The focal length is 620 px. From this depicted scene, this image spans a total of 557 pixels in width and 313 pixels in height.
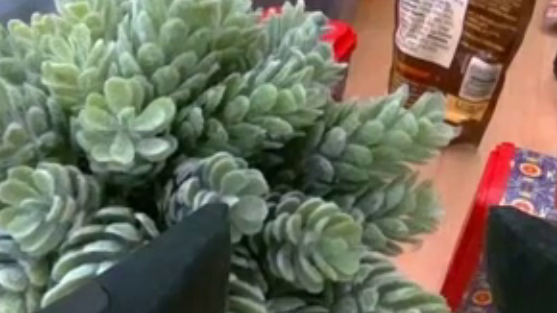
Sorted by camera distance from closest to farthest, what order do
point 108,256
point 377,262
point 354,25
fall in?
point 108,256, point 377,262, point 354,25

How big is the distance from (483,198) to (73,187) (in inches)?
5.64

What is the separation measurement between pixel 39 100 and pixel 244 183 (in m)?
0.050

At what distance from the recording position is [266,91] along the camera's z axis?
136mm

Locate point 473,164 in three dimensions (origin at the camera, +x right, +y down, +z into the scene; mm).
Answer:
(106, 4, 339)

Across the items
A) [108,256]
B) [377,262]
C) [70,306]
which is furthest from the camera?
[377,262]

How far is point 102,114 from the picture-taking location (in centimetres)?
12.8

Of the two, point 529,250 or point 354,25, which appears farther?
point 354,25

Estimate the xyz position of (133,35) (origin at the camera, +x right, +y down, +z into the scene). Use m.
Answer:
(-0.032, -0.027, 0.138)

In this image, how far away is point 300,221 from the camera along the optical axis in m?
0.128

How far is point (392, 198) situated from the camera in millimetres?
152

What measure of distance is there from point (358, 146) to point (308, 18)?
1.43 inches

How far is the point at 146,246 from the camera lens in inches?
3.42

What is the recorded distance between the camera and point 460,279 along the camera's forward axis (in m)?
0.241

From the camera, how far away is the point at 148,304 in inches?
2.75

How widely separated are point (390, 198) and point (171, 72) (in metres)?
0.060

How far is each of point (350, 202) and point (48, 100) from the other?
0.074 m

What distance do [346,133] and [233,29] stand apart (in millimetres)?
37

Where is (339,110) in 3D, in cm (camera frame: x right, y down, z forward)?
(1.5, -1.1, 15.3)

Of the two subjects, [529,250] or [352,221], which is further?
[352,221]

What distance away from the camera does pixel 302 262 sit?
0.421 feet

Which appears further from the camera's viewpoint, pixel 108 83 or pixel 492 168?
pixel 492 168

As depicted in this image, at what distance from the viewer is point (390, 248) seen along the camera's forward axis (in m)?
0.156
